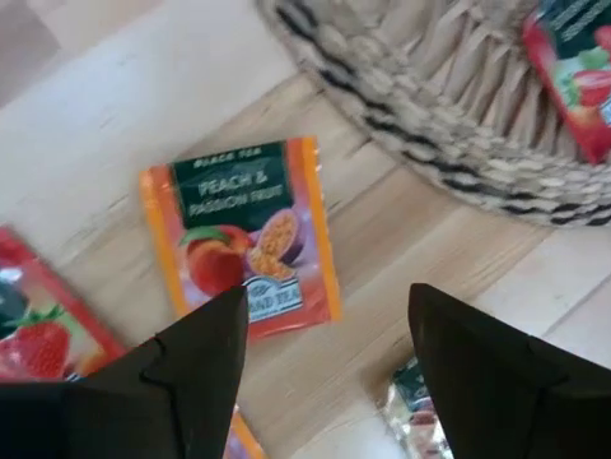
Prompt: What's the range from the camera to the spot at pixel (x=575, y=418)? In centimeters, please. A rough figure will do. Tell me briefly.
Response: The camera sees the spot at pixel (x=575, y=418) at a depth of 5 centimeters.

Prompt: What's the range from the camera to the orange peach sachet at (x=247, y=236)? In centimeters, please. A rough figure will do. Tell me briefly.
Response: The camera sees the orange peach sachet at (x=247, y=236) at a depth of 16 centimeters.

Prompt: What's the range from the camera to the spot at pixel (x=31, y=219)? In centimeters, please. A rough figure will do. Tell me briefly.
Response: The camera sees the spot at pixel (x=31, y=219) at a depth of 14 centimeters.

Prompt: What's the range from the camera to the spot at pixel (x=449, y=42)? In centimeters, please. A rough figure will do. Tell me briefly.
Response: The camera sees the spot at pixel (x=449, y=42) at a depth of 17 centimeters.

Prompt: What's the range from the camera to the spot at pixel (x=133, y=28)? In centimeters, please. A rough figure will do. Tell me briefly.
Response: The camera sees the spot at pixel (x=133, y=28) at a depth of 13 centimeters.

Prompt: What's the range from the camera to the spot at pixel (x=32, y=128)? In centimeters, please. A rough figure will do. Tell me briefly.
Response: The camera sees the spot at pixel (x=32, y=128) at a depth of 13 centimeters.

